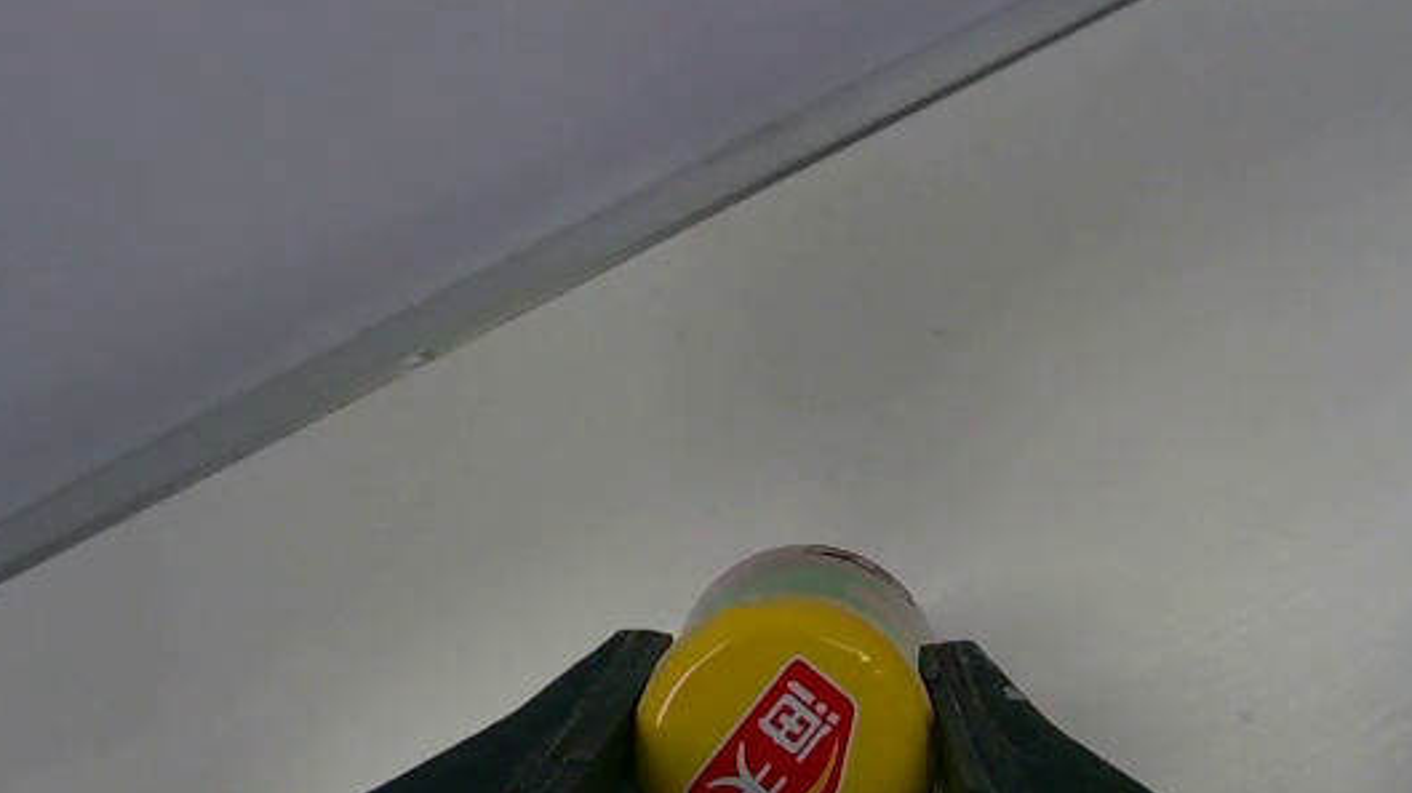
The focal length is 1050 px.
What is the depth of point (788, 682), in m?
0.110
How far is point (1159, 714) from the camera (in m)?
0.351
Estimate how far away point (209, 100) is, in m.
0.333
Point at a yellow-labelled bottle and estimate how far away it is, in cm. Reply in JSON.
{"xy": [783, 756], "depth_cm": 11.0}
